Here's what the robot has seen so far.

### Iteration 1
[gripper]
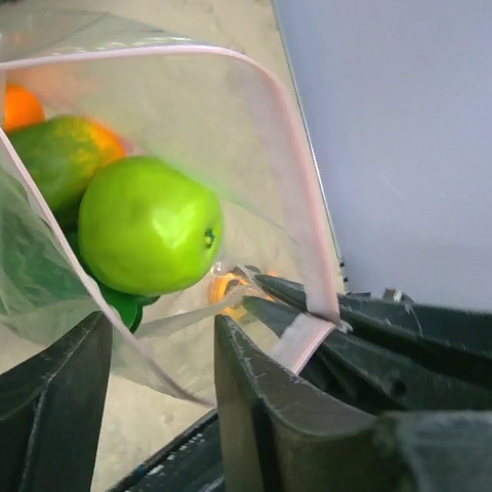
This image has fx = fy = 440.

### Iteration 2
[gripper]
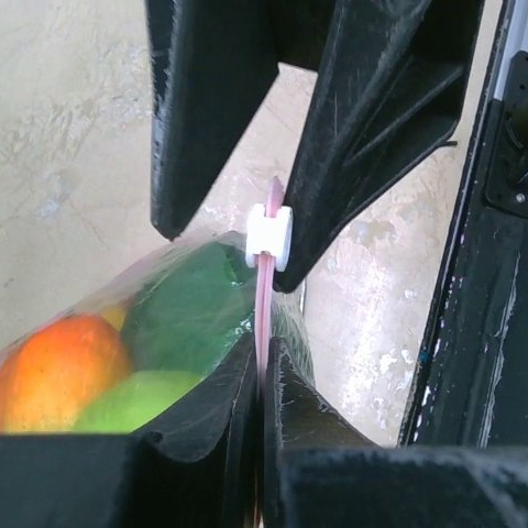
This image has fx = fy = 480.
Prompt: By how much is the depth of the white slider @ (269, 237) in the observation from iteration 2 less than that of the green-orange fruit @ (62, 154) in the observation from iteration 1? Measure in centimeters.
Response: 10.1

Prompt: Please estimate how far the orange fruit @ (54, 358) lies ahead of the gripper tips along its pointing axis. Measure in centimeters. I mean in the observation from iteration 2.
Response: 2.9

